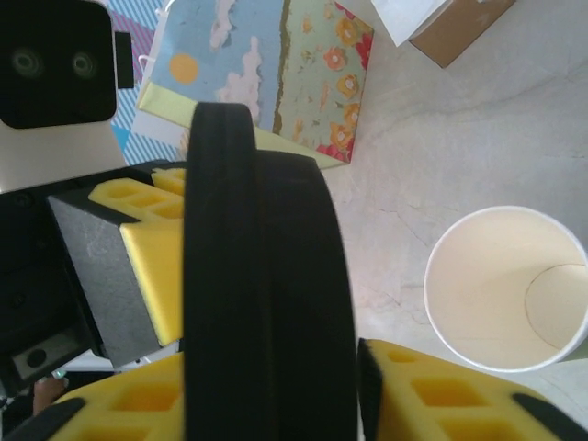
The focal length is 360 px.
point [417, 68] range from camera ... 434 mm
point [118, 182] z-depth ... 117 mm
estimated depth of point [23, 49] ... 113 mm
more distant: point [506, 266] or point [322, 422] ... point [506, 266]
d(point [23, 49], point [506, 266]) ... 289 mm
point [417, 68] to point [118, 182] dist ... 418 mm
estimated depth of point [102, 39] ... 131 mm
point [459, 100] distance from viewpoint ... 371 mm
